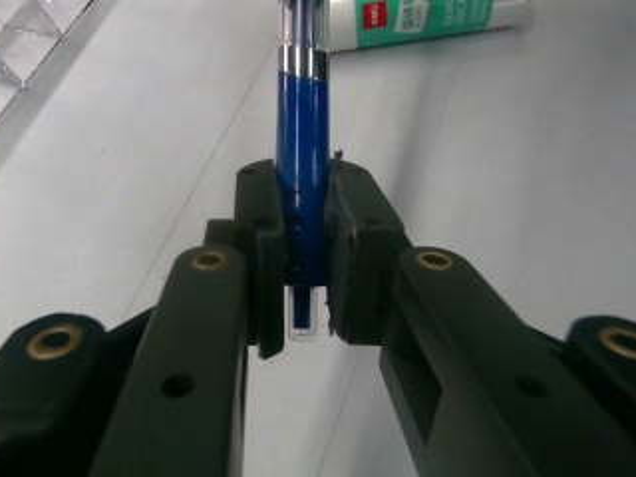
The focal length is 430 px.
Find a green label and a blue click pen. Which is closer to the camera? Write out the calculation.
Green label: pixel (456, 18), depth: about 18.6 cm
Blue click pen: pixel (311, 197), depth: about 10.5 cm
Comparison: 10.5 < 18.6
Answer: blue click pen
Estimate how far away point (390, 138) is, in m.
0.18
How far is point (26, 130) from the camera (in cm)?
23.9
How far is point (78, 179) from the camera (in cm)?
21.4
